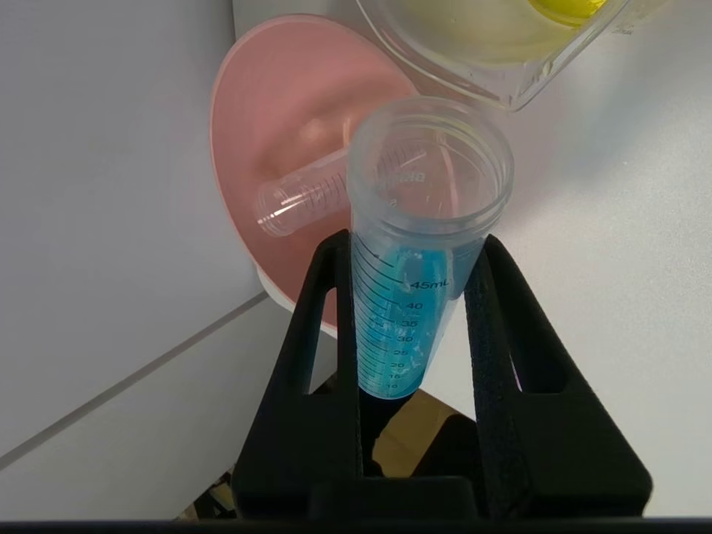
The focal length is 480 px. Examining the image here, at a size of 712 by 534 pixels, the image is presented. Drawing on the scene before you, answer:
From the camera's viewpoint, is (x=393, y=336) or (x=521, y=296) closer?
(x=521, y=296)

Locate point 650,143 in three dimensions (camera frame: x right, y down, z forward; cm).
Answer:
(12.4, -5.2, 19.7)

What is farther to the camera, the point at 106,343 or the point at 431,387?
the point at 431,387

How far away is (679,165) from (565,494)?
0.184 metres

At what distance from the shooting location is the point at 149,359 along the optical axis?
1.183 feet

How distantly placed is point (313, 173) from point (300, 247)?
45mm

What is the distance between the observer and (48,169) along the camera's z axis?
0.250m

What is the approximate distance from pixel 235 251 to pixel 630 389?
293 mm

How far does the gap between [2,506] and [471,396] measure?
0.314 metres

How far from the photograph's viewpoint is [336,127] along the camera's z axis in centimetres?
27.3

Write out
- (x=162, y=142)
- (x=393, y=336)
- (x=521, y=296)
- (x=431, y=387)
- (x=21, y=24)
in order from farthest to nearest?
(x=431, y=387)
(x=162, y=142)
(x=21, y=24)
(x=393, y=336)
(x=521, y=296)

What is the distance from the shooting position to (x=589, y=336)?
25.5cm

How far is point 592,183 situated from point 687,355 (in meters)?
0.096

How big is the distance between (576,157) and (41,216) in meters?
0.274

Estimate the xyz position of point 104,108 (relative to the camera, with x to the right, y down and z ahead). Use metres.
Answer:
(-0.137, -0.086, 0.262)

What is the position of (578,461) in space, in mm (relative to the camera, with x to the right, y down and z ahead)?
(31, 27, 66)

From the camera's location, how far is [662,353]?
0.765 feet

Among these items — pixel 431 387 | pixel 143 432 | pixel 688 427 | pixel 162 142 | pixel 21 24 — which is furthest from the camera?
pixel 143 432

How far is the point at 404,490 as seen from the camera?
0.206 feet

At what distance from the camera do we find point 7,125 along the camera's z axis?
22.8 cm

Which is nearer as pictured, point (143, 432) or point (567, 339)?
point (567, 339)

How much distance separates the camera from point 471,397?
333mm

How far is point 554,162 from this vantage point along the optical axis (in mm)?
227
